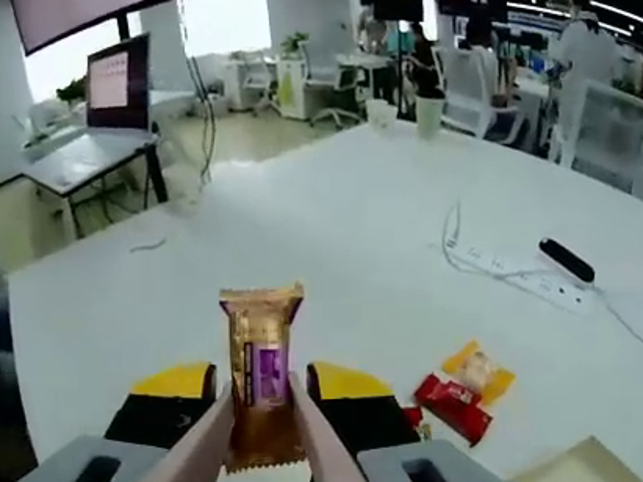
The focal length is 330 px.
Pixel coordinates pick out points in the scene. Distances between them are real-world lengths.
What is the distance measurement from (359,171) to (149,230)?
0.445 meters

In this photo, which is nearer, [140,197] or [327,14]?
[140,197]

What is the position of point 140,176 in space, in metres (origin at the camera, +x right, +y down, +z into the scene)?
(-1.432, -0.505, 2.310)

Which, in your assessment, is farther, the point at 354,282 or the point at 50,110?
the point at 50,110

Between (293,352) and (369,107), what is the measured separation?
83.1cm

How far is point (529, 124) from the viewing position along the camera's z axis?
201.5 cm

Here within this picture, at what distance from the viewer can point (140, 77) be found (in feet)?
1.878

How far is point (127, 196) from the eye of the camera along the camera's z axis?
223.6 centimetres

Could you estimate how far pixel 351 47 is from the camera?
5705 mm

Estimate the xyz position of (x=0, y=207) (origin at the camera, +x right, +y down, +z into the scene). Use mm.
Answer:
(-3273, -262, 2206)

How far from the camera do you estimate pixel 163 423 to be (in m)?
0.063

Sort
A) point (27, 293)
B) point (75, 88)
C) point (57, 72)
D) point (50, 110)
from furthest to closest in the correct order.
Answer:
point (57, 72), point (75, 88), point (50, 110), point (27, 293)

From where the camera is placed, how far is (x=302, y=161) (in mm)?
757

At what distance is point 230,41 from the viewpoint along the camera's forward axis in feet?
13.984

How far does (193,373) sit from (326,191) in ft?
1.832

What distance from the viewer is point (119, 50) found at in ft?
1.897

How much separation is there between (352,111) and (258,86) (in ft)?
4.345

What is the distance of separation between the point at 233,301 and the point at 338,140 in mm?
827

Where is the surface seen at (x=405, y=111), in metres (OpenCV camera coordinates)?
(1.038, -1.474, 3.603)

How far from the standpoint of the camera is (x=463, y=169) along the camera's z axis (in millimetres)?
714

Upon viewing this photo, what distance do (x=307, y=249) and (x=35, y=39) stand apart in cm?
87.5

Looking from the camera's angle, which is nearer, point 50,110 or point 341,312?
point 341,312

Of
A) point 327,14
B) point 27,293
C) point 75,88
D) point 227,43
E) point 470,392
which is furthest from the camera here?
point 327,14
